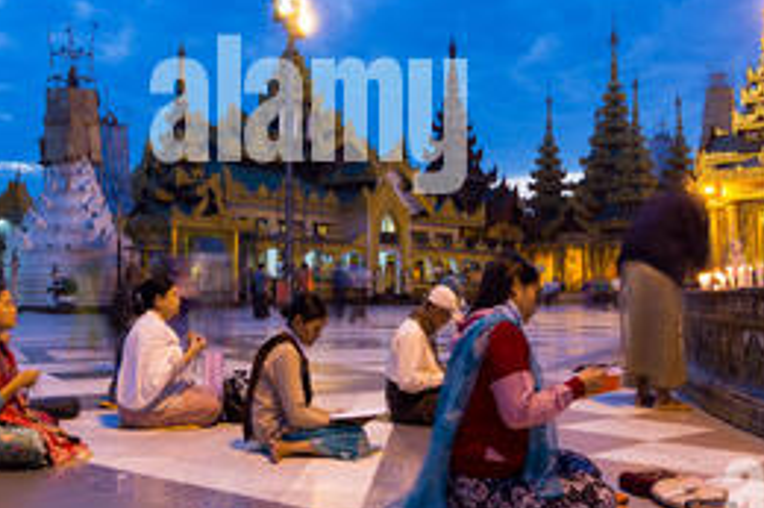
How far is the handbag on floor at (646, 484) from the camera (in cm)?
518.4
